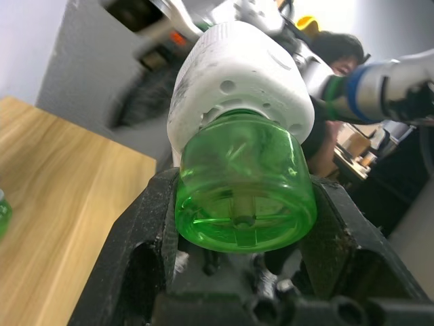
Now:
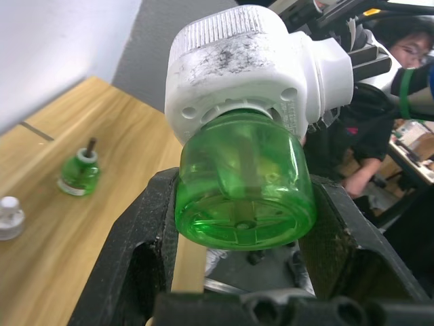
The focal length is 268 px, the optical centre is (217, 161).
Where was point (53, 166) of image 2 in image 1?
out of view
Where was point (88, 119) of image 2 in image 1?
[0, 147]
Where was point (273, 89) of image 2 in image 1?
moved
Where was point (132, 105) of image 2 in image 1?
[58, 127]
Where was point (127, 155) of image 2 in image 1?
[51, 185]
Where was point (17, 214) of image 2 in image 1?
out of view
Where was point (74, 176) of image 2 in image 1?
out of view
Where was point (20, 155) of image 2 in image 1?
out of view
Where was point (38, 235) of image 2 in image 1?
out of view
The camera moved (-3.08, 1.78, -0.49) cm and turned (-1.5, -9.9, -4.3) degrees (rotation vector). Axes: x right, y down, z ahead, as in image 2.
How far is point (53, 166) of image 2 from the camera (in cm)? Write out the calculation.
In image 1: out of view, so can't triangulate
Depth ≈ 33.8 cm
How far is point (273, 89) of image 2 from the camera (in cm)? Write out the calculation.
In image 1: it moved, so can't triangulate
Depth ≈ 8.9 cm
